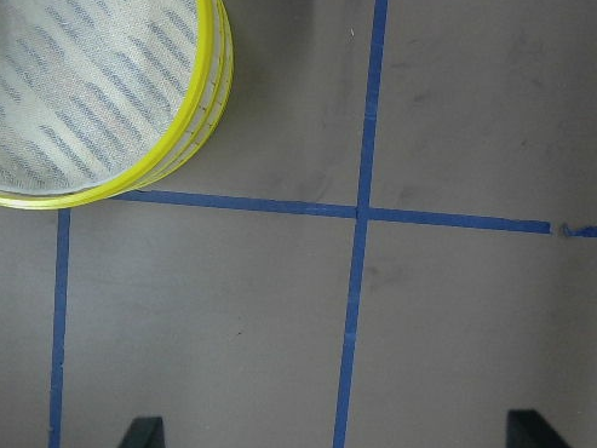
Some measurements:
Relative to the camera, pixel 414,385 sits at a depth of 476 millimeters.
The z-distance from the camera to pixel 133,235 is 463 millimeters.
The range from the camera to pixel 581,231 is 459 millimeters.
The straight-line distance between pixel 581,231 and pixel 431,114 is 157 millimeters.
